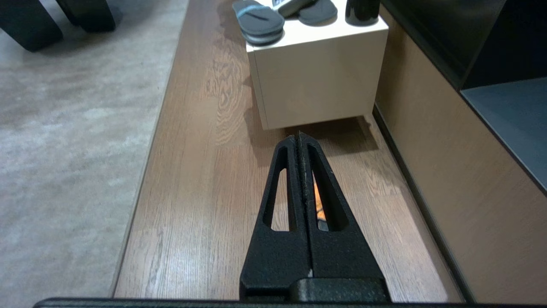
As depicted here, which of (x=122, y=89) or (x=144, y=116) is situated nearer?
(x=144, y=116)

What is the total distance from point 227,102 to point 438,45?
840mm

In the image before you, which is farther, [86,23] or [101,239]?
[86,23]

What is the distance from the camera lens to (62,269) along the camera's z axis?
0.806 m

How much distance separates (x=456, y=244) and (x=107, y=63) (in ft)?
5.980

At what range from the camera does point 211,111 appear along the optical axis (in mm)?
1208

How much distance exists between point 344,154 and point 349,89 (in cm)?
23.4

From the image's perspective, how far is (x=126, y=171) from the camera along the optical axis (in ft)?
3.377

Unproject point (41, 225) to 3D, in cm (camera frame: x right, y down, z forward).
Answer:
(-77.4, 25.8, 91.6)

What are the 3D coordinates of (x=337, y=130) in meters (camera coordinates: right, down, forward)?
(0.249, -0.076, 1.048)

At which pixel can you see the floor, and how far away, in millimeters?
(201, 179), 969 millimeters

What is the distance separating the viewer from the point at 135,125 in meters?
1.201

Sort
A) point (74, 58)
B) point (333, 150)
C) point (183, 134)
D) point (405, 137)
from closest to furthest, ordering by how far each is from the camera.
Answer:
point (405, 137) → point (333, 150) → point (183, 134) → point (74, 58)

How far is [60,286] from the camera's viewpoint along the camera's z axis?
77.5cm

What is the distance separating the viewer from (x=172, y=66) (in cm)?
148.4

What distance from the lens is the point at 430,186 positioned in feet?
2.410

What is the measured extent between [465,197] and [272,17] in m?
0.649

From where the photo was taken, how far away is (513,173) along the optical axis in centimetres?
45.5

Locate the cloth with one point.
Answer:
[318, 199]
